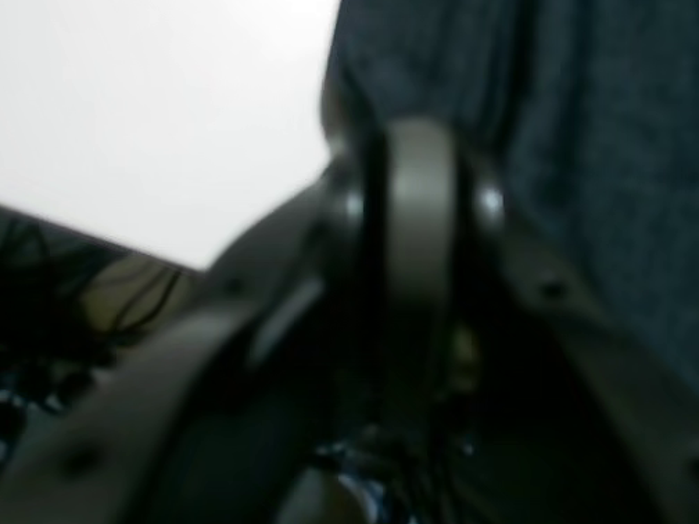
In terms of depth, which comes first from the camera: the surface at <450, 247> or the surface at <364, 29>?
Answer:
The surface at <450, 247>
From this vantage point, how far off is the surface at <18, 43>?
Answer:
115 millimetres
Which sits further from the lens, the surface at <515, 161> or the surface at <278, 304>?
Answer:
The surface at <515, 161>
